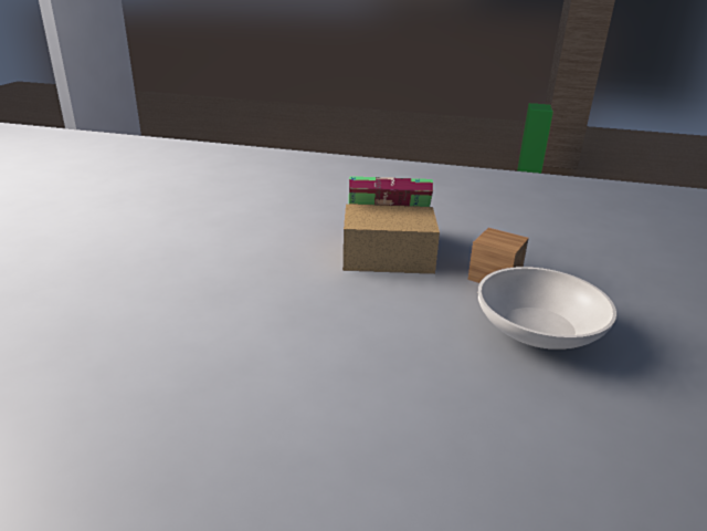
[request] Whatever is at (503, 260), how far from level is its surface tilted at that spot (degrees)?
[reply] 90
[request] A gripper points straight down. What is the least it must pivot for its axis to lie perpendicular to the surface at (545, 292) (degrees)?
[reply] 43
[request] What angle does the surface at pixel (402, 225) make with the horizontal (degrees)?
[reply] 1
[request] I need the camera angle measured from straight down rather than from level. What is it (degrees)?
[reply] 62
